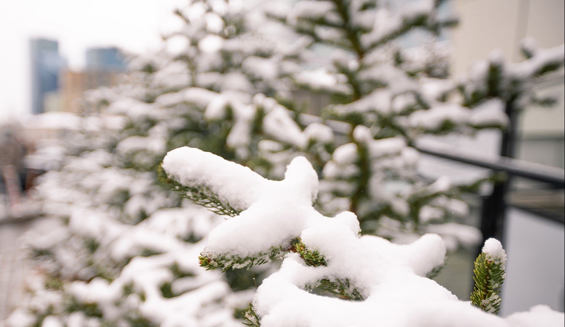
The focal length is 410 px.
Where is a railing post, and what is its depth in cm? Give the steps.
Pixel: (499, 186)
Endpoints: (479, 251), (513, 101)
Apparent size = sqrt((513 - 479)^2 + (251 - 101)^2) = 154 px
True size ≈ 65.0 cm
Distance from the camera = focal length * true size / apparent size = 410 * 65.0 / 154 = 173.1 cm
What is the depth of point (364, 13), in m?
1.45
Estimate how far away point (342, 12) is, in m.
1.42
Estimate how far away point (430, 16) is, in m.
1.43
